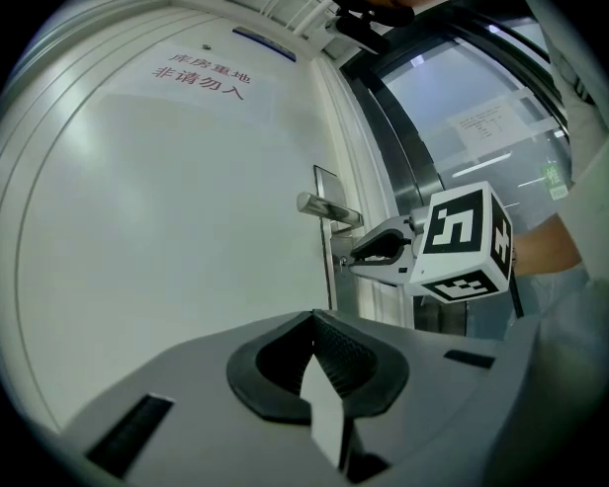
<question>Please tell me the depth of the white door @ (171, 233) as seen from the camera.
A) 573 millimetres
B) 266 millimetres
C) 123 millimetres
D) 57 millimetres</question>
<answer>C</answer>
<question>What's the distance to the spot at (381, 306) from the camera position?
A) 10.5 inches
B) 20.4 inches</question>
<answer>A</answer>
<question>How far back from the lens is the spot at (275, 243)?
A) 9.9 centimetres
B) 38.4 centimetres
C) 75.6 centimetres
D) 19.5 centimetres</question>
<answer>D</answer>
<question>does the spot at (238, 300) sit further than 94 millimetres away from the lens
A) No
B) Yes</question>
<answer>B</answer>
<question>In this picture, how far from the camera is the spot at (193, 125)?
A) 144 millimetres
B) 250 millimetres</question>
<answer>A</answer>
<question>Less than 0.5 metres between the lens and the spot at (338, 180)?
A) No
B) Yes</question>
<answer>B</answer>
